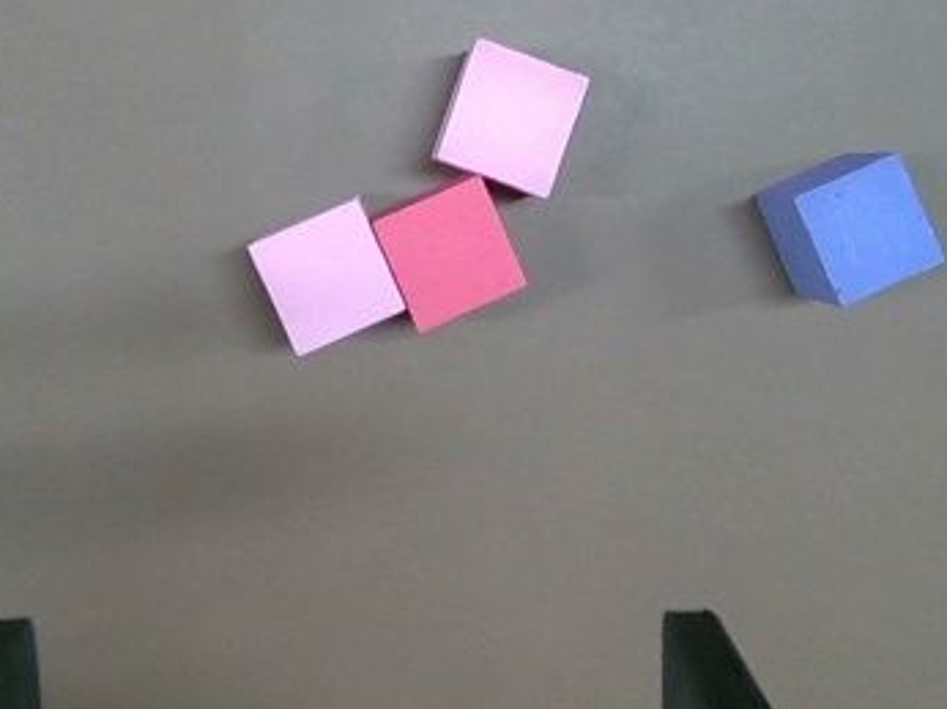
[request] 3.1 cm wide hole, the red block near (447, 245) pass or not
[reply] No.
[request] How wide do my fingers need to spread to hold the pink block near (513, 108), in cm? Leave out the unit.
[reply] 6
[request] Find the depth of the red block near (447, 245). In cm, please. Leave out the unit.
[reply] 52
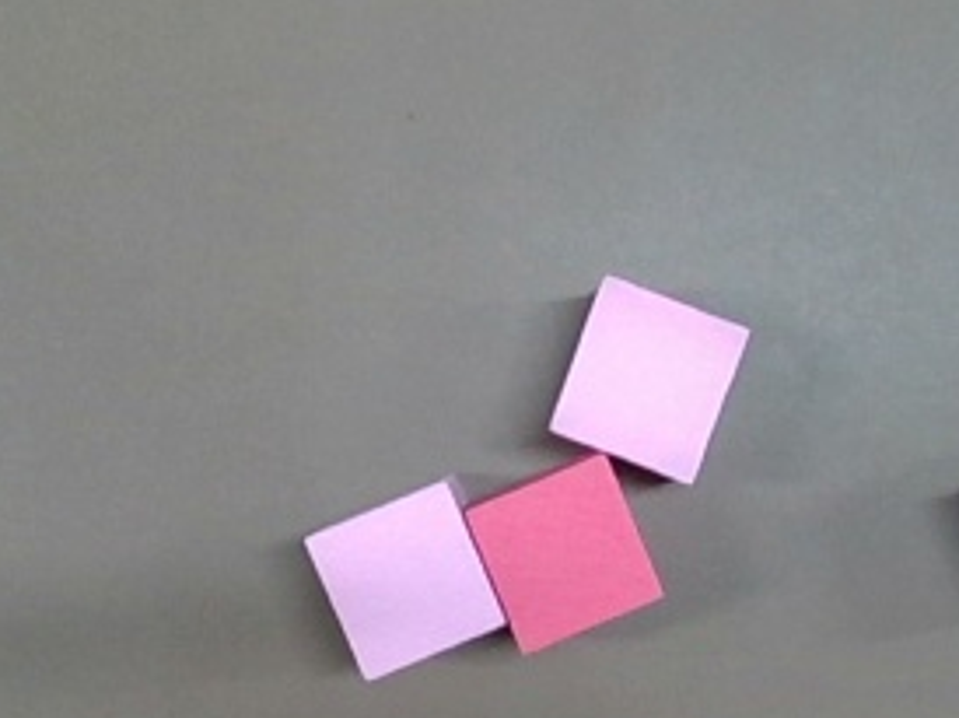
[request] 2.8 cm wide hole, the pale pink block near (404, 572) pass or not
[reply] No.
[request] Find the depth of the pale pink block near (404, 572). In cm, please. Leave out the unit.
[reply] 52
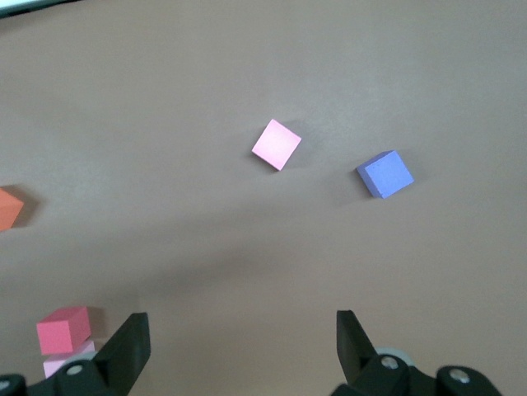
[request] Find the depth of the purple block near (384, 173). In cm, please. Leave out the unit.
[reply] 52
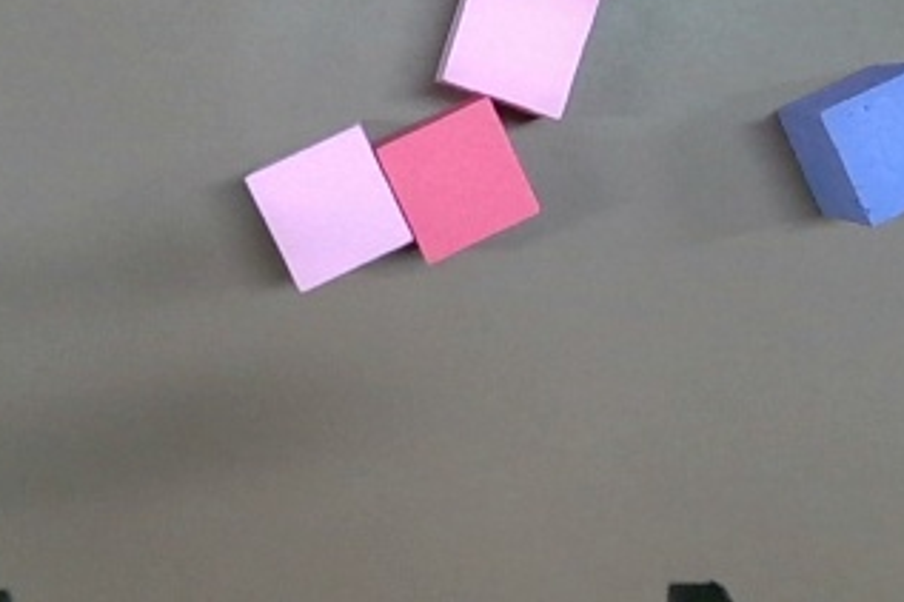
[request] Find the depth of the pink block near (523, 15). In cm, please. Leave out the unit.
[reply] 51
